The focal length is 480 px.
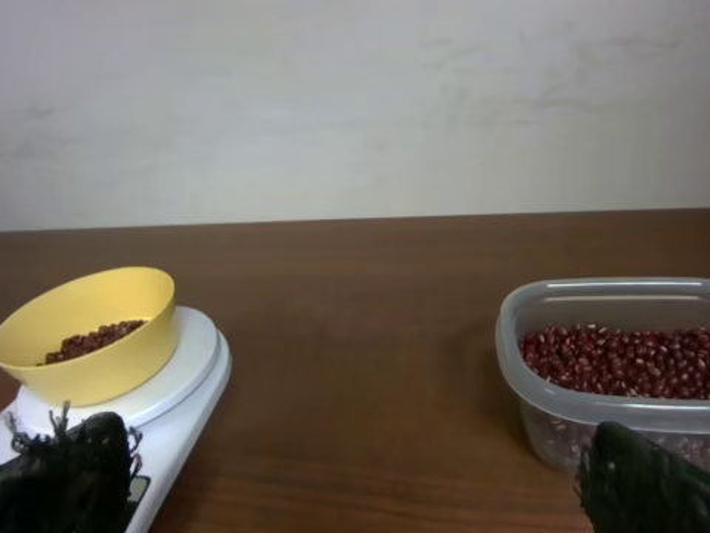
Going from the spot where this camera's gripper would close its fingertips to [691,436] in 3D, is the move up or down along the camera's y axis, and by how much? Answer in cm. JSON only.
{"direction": "down", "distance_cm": 4.4}

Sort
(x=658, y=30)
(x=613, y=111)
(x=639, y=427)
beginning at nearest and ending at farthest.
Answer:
(x=639, y=427) → (x=658, y=30) → (x=613, y=111)

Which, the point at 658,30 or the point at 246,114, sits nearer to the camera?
the point at 658,30

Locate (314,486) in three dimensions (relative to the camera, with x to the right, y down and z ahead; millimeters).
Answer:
(-24, 133, 290)

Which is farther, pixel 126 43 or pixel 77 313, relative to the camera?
pixel 126 43

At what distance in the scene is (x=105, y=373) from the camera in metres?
0.300

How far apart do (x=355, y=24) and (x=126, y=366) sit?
424mm

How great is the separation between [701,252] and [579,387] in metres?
0.301

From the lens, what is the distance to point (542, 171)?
0.568 meters

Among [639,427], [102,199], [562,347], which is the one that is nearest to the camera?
[639,427]

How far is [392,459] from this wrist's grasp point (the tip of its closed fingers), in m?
0.223

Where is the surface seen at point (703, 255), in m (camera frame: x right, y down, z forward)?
(0.343, -0.011, 0.463)

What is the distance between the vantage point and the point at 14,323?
0.341 metres

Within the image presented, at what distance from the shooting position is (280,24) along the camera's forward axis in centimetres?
54.2

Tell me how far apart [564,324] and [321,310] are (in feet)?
0.730

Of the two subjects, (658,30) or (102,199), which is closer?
(658,30)

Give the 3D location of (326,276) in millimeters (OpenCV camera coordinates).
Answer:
(-31, 10, 514)

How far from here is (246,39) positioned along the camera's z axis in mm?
555

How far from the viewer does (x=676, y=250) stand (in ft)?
1.565

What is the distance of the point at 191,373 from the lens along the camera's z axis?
337mm

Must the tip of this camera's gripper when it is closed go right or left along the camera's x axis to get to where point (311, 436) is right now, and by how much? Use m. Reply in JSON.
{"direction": "left", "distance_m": 0.031}

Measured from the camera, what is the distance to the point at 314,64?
21.86 inches

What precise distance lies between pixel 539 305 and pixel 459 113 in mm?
315

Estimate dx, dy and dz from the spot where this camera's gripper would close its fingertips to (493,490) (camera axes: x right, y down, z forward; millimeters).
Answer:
(78, 94, 178)

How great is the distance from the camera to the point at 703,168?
53.4 centimetres

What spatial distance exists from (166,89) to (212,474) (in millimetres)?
483

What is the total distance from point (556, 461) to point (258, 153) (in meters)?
0.496
